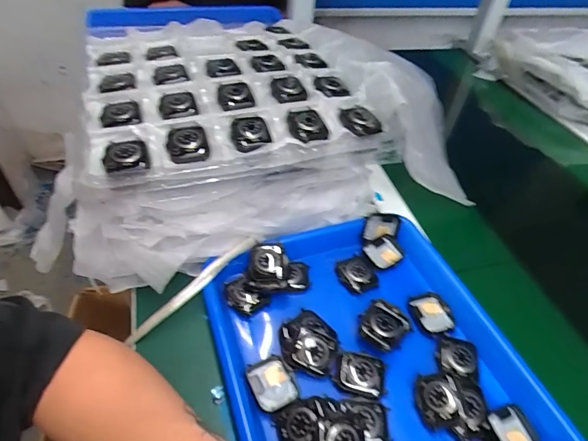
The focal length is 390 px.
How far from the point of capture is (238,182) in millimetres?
360

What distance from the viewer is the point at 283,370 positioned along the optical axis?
34.9 centimetres

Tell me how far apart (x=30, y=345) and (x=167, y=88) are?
27.5 cm

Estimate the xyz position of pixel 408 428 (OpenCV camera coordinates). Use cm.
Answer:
(9.4, 17.2, 32.4)

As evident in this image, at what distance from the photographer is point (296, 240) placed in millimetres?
436

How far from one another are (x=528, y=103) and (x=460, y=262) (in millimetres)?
443

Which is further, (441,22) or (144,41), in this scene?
(441,22)

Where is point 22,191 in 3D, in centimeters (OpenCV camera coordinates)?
(-104.1, -11.1, 150.3)

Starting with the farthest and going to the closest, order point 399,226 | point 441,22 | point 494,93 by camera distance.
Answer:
point 441,22, point 494,93, point 399,226

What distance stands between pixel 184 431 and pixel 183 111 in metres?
0.284

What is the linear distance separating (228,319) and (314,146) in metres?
0.189

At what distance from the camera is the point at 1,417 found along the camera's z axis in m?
0.283

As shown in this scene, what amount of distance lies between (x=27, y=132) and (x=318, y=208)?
1.390 meters

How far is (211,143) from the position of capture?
36.9 centimetres

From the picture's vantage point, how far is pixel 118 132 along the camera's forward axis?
364 mm

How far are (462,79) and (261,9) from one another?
47.3 centimetres

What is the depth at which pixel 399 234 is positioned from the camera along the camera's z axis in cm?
45.3

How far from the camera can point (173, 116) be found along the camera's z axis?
1.275ft

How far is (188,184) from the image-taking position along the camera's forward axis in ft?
1.124

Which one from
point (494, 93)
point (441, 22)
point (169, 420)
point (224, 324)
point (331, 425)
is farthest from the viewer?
point (441, 22)

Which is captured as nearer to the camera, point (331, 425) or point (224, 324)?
point (331, 425)

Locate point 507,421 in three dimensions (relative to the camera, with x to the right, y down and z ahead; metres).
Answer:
(0.178, 0.168, 0.327)
